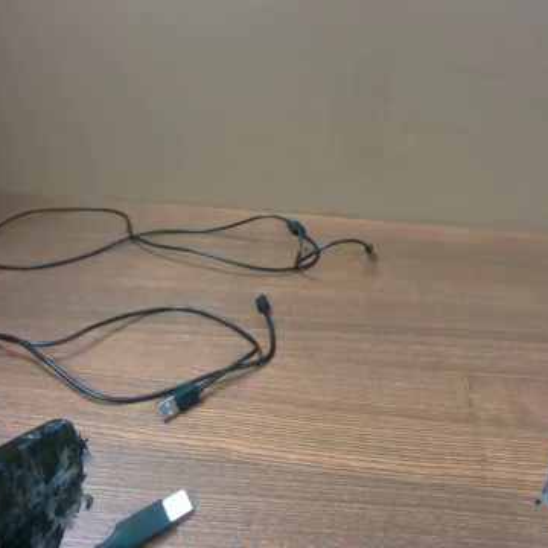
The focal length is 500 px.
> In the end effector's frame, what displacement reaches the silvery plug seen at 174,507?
0.080 meters to the left, then 0.157 meters down, then 0.112 meters forward
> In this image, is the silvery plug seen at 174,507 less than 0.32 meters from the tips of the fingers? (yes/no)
yes
